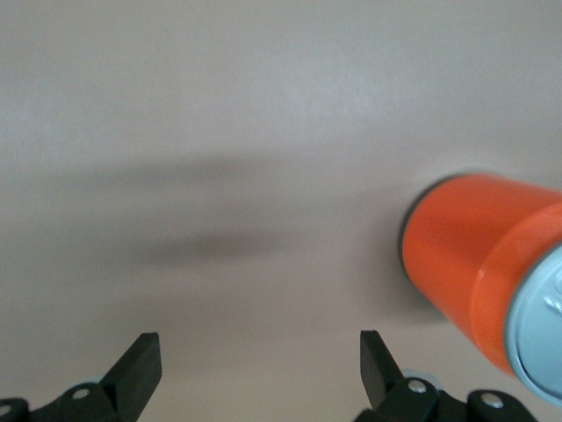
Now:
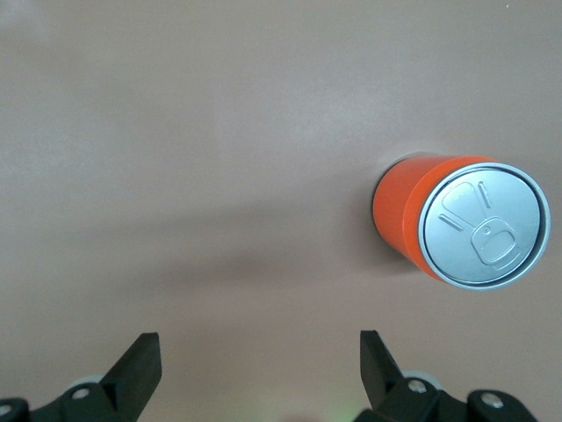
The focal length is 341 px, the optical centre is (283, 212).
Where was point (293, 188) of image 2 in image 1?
[294, 209]
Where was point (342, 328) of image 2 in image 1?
[347, 388]
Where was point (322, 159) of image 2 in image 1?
[337, 170]
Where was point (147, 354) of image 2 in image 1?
on the gripper
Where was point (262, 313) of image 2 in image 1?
[243, 370]
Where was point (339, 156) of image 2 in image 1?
[361, 166]
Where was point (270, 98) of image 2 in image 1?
[267, 75]
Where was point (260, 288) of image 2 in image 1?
[241, 339]
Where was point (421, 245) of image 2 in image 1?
[509, 345]
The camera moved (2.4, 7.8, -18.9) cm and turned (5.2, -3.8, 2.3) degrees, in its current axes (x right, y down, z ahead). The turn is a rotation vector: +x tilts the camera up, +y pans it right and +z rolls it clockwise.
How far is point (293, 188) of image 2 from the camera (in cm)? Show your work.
Same point in image 1: (294, 209)
Lens distortion: small
Without the rotation = (294, 209) rotated by (-5.2, 3.8, -2.3) degrees = (317, 239)
Disparity in y = 239 - 188 = 51 px
Pixels from centre = 239 - 212 = 27 px
Depth = (focal length * move down - pixels from centre * move ahead) / disparity = (341 * 7.8 - 27 * (-18.9)) / 51 = (2659.8 - (-510.3)) / 51 = 3170.1 / 51 = 62.2 cm
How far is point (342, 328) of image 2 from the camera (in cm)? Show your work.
Same point in image 1: (347, 388)
Lens distortion: small
Without the rotation = (347, 388) rotated by (-5.2, 3.8, -2.3) degrees = (383, 429)
Disparity in y = 429 - 328 = 101 px
Pixels from centre = 429 - 212 = 217 px
Depth = (focal length * move down - pixels from centre * move ahead) / disparity = (341 * 7.8 - 217 * (-18.9)) / 101 = (2659.8 - (-4101.3)) / 101 = 6761.1 / 101 = 66.9 cm
